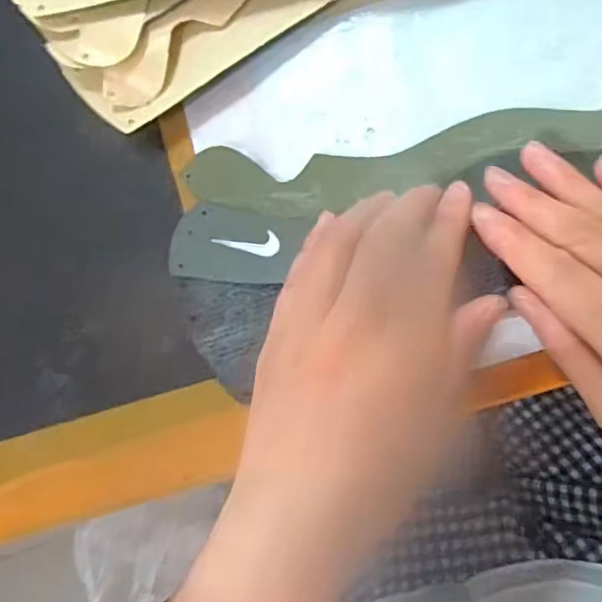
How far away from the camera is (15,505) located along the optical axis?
0.33 metres

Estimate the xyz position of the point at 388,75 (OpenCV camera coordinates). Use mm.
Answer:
(41, -104, 271)

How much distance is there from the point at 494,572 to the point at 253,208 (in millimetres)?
268

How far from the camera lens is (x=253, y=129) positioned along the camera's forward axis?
0.29 meters

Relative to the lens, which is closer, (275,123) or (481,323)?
(481,323)

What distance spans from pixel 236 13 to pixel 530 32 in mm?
134

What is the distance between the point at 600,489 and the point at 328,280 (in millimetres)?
272

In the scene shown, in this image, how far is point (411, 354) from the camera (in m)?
0.21

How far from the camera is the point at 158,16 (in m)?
0.28

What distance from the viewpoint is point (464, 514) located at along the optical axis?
38.9 cm

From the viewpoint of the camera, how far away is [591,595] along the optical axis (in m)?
0.34

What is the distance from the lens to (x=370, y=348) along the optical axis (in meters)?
0.21

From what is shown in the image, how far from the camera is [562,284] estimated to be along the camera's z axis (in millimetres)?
194

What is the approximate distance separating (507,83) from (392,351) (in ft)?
0.45

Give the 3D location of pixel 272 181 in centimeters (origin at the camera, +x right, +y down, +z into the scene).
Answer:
(-1.1, -5.6, 28.4)

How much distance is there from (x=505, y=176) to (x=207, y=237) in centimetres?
13.7

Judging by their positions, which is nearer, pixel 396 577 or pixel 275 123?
pixel 275 123

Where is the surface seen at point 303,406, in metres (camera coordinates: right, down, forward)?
(0.003, 0.035, 0.213)

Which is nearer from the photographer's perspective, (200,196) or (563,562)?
(200,196)

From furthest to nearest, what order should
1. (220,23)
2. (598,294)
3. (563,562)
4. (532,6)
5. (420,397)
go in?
(563,562)
(220,23)
(532,6)
(420,397)
(598,294)

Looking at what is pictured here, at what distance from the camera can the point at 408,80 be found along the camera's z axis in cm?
26.9

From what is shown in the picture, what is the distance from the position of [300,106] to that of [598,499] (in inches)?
12.14

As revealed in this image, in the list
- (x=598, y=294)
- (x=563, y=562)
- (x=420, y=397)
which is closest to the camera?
(x=598, y=294)
